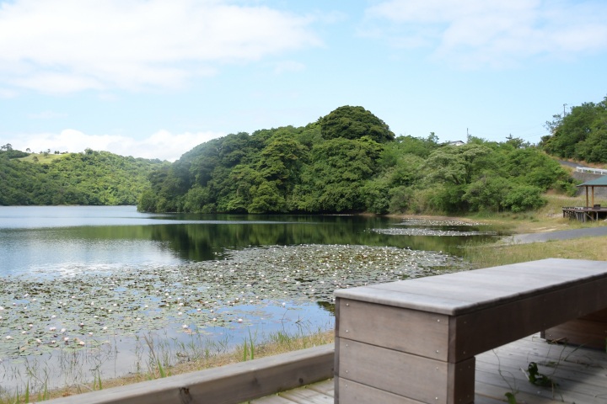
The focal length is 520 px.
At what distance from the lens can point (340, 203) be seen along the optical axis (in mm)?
57344

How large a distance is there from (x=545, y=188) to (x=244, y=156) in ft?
121

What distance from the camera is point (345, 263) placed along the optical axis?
16297 millimetres

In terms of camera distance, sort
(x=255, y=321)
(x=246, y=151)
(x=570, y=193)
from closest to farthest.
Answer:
(x=255, y=321) → (x=570, y=193) → (x=246, y=151)

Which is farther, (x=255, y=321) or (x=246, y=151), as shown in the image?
(x=246, y=151)

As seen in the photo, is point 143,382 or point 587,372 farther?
point 587,372

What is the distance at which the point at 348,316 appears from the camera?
2.64m

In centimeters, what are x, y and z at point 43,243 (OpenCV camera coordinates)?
(-1201, 193, 2394)

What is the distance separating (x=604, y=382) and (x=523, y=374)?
1.67 ft

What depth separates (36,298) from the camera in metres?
10.9

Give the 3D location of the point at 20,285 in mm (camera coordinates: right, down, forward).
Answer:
(-6865, 2036, 12578)

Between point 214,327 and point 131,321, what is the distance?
1508 millimetres

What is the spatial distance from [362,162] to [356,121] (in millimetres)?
10657

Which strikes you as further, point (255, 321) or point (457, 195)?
point (457, 195)

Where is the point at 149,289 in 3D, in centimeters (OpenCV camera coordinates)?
(-358, 203, 1205)

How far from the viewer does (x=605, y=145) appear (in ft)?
163

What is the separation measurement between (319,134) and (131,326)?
62298 mm

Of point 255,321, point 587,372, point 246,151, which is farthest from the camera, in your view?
point 246,151

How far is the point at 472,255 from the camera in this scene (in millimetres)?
17562

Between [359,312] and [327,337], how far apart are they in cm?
381

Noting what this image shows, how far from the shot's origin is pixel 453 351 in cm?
226

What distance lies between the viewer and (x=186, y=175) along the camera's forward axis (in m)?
70.6

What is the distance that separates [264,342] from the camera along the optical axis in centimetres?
664
